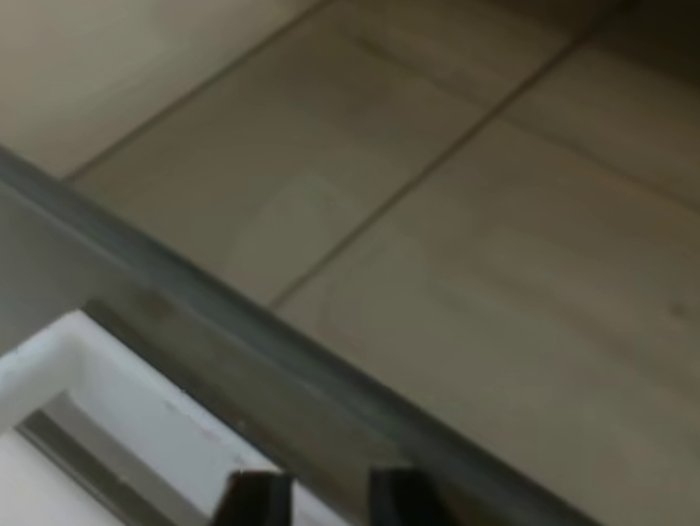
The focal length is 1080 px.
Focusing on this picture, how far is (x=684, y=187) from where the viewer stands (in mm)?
269

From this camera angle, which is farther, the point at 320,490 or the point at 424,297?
the point at 424,297

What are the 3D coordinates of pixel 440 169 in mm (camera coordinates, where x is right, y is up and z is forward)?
(23, 24, 275)

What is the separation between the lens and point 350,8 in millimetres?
323

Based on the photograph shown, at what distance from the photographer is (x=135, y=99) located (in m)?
0.288

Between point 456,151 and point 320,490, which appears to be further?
point 456,151

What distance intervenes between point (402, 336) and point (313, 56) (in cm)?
10.6

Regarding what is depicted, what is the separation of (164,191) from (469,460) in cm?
17.7

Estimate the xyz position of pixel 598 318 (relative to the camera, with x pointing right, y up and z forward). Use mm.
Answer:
(54, -12, 240)

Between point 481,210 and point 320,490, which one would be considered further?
point 481,210

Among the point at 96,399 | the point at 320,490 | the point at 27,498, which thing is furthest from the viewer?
the point at 27,498

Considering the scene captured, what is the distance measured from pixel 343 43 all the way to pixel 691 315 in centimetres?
12.8

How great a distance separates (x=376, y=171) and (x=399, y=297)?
1.70 inches

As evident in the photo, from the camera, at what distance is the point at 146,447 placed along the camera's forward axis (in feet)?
0.494

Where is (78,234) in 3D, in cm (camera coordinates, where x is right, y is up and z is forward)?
(-3.4, 0.4, 13.5)

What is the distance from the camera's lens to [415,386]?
0.227 meters

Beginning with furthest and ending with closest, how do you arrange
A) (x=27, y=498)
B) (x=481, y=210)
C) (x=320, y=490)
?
(x=481, y=210), (x=27, y=498), (x=320, y=490)

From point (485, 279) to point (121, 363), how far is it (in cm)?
12.1

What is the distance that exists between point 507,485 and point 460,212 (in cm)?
16.3

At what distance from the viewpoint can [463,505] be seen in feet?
0.353

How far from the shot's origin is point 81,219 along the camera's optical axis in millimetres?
135

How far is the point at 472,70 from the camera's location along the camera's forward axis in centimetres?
30.2

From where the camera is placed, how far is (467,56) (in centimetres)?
30.7
